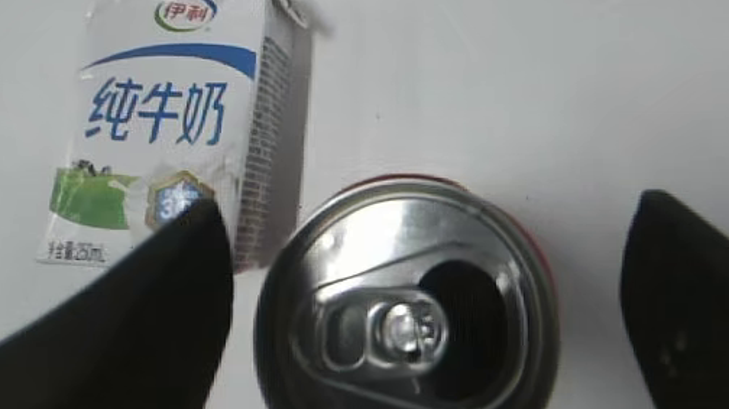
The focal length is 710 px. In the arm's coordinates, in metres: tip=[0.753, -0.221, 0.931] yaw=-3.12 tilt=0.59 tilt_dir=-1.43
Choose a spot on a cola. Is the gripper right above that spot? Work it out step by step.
Cola: at (407, 336)
Where the gripper would land: (431, 254)
Offset right in the image ≈ -0.004 m
Offset up in the image ≈ -0.014 m
Image right, in the arm's axes = (cos(yaw), sin(yaw)) = (cos(-3.12), sin(-3.12)) = (-1.000, -0.022)
Image up, in the arm's axes = (-sin(yaw), cos(yaw)) = (0.022, -1.000)
Move = offset right · image right + offset up · image up = -0.004 · (-1.000, -0.022) + (-0.014) · (0.022, -1.000) = (0.004, 0.014) m
Target = tip + move = (0.753, -0.221) + (0.004, 0.014) = (0.757, -0.207) m
Length of the move = √(0.004² + 0.014²) = 0.015 m
Lined up (within 0.02 m)? 0.015 < 0.02, so yes
